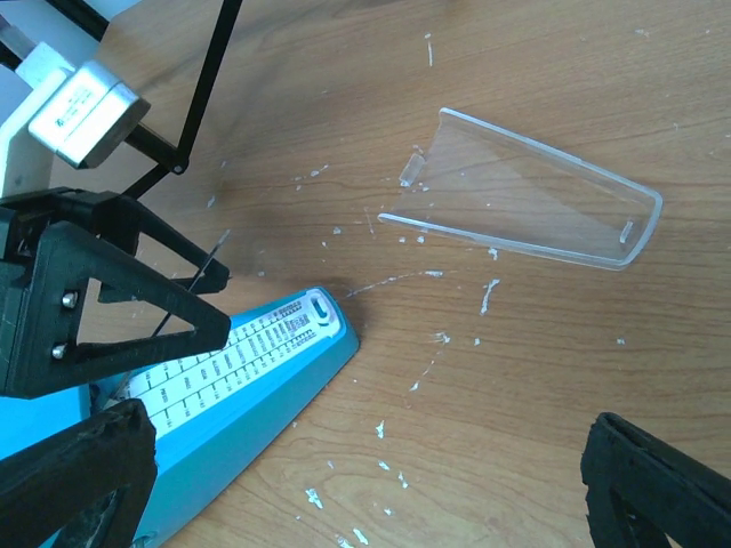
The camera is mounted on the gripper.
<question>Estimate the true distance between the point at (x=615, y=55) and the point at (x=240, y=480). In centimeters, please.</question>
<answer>roughly 32.8 cm</answer>
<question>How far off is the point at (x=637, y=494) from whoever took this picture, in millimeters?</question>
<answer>The camera is 76 mm from the point at (x=637, y=494).</answer>
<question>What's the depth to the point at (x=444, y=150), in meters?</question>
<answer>The camera is 0.281 m from the point at (x=444, y=150).</answer>
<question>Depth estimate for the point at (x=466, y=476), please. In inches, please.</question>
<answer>8.1 in or so.</answer>
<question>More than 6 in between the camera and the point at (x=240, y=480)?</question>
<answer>Yes.</answer>
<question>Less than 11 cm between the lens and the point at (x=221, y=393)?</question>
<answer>No.</answer>
